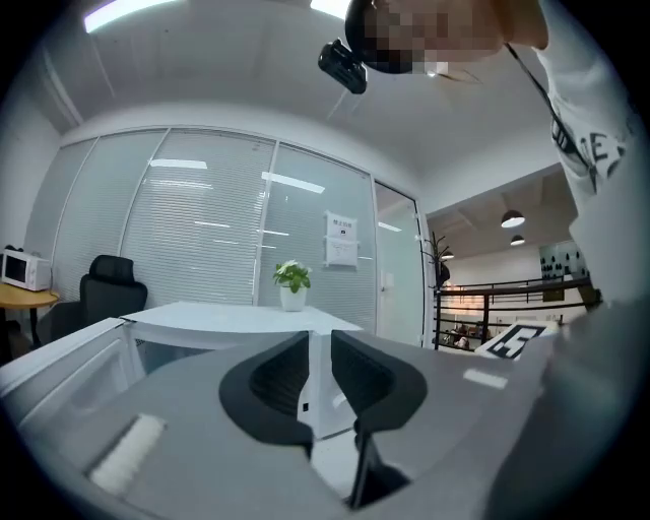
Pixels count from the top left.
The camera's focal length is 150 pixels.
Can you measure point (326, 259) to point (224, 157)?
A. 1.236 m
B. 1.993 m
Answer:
A.
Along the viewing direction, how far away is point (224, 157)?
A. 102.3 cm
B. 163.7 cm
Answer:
A.
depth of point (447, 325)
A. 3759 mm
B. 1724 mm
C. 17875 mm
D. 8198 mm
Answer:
B.
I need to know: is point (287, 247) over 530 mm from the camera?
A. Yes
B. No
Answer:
A.
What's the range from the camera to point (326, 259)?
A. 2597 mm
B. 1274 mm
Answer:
B.
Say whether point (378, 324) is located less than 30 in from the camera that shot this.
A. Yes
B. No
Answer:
B.
